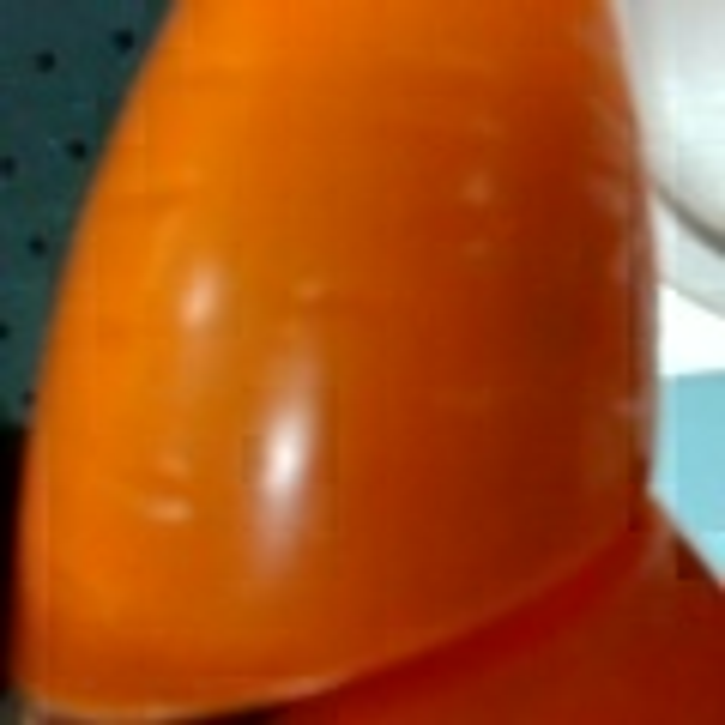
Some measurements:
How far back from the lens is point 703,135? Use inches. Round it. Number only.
7
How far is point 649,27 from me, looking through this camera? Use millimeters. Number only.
176
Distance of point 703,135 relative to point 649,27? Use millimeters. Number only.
23
